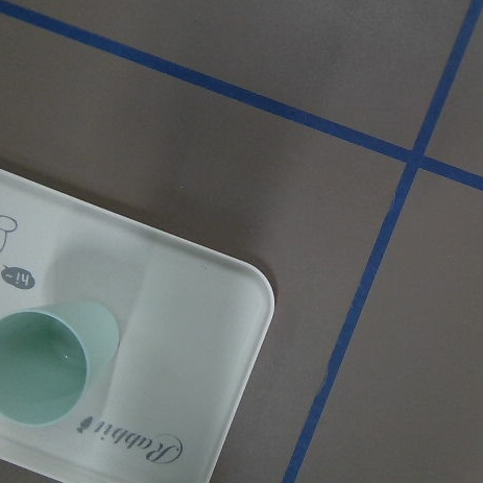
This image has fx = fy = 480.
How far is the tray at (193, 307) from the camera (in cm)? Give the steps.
True size ≈ 22.6 cm
Edge pixels: (23, 467), (119, 215)
Size in pixels = sqrt((119 - 23)^2 + (467 - 215)^2) = 270 px
Depth = focal length * true size / size in pixels = 480 * 22.6 / 270 = 40.2 cm
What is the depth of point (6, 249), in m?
0.388
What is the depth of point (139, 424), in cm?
39.8
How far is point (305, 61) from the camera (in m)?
0.376
